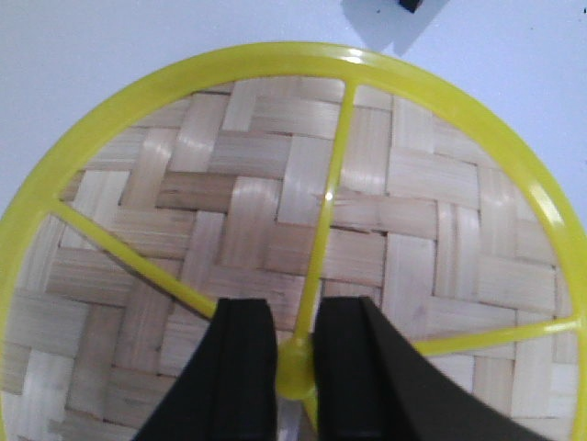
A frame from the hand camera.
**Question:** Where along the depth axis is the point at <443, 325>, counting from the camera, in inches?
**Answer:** 5.7 in

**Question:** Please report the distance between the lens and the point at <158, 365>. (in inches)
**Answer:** 5.4 in

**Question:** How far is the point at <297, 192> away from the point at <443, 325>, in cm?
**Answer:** 6.2 cm

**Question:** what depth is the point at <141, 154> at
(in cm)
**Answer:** 15.7 cm

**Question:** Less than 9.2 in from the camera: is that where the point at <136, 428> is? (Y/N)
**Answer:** Y

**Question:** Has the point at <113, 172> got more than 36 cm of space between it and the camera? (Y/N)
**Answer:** N

